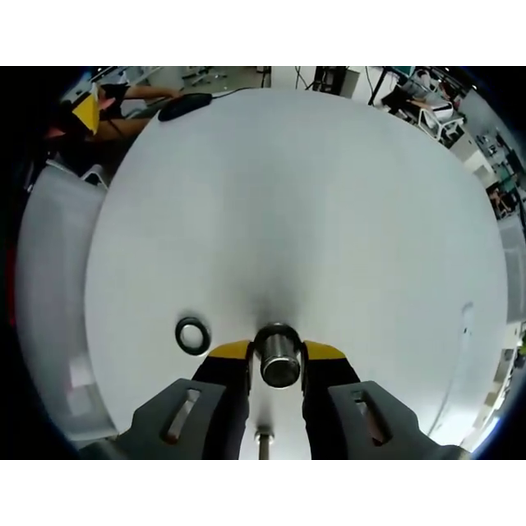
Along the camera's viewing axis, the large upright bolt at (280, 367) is 7.0 centimetres out.
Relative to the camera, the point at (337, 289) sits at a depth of 14.0 centimetres.
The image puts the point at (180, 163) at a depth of 17.0 centimetres.
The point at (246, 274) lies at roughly 14.3 centimetres from the camera.
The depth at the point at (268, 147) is 17.2 centimetres.
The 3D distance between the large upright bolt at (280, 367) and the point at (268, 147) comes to 21.2 centimetres.
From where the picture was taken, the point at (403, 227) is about 15.3 centimetres away.
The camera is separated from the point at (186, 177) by 16.4 centimetres.
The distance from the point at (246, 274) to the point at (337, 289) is 7.9 centimetres.
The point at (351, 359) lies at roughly 12.8 centimetres from the camera.
